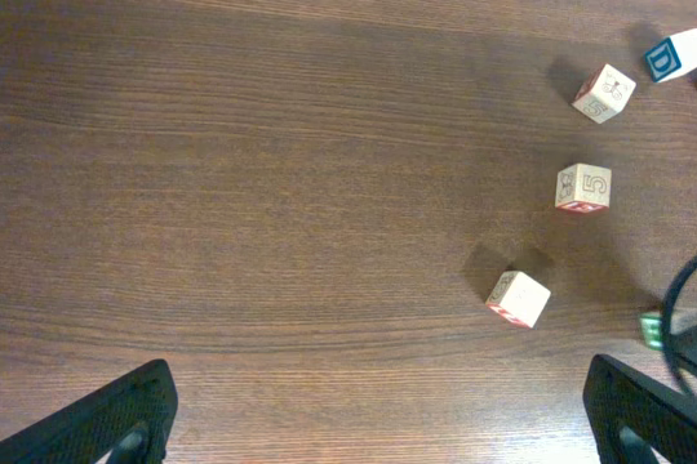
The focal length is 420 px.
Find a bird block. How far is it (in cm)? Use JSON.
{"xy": [584, 181], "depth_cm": 32.4}
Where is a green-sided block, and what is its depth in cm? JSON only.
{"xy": [649, 317], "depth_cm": 34.9}
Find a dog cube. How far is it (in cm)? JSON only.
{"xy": [679, 53], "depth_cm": 35.2}
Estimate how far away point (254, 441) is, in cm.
29.5
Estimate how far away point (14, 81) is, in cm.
30.6
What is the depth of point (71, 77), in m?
0.31
